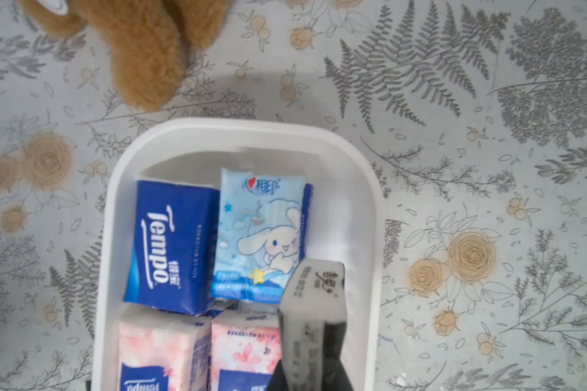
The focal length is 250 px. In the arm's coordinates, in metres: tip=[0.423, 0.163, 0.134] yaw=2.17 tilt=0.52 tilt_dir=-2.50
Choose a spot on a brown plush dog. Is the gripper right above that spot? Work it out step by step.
Brown plush dog: pixel (141, 27)
Going straight down, the gripper lands at: (309, 371)
Offset right in the image ≈ -0.110 m
Offset up in the image ≈ 0.173 m
Image right, in the arm's axes = (cos(yaw), sin(yaw)) = (cos(2.17), sin(2.17)) = (-0.564, 0.826)
Image up, in the arm's axes = (-sin(yaw), cos(yaw)) = (-0.826, -0.564)
Move = offset right × image right + offset up × image up = -0.110 × (-0.564, 0.826) + 0.173 × (-0.826, -0.564) = (-0.081, -0.188) m
Target = tip + move = (0.423, 0.163) + (-0.081, -0.188) = (0.342, -0.025) m
Length of the move = √((-0.081)² + (-0.188)²) = 0.205 m
Lined up (within 0.02 m)? 0.205 ≥ 0.02, so no
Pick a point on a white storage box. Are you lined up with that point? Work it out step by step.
White storage box: pixel (184, 150)
Going straight down, the gripper lands at: (309, 371)
Offset right in the image ≈ -0.081 m
Offset up in the image ≈ 0.099 m
Image right, in the arm's axes = (cos(yaw), sin(yaw)) = (cos(2.17), sin(2.17)) = (-0.564, 0.826)
Image up, in the arm's axes = (-sin(yaw), cos(yaw)) = (-0.826, -0.564)
Move = offset right × image right + offset up × image up = -0.081 × (-0.564, 0.826) + 0.099 × (-0.826, -0.564) = (-0.036, -0.123) m
Target = tip + move = (0.423, 0.163) + (-0.036, -0.123) = (0.387, 0.040) m
Length of the move = √((-0.036)² + (-0.123)²) = 0.128 m
Lined up (within 0.02 m)? 0.128 ≥ 0.02, so no
